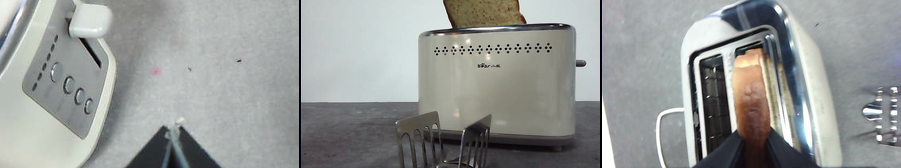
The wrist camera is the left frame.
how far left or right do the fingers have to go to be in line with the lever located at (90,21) Estimate: 63 millimeters left.
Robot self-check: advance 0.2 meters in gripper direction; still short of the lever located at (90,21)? No
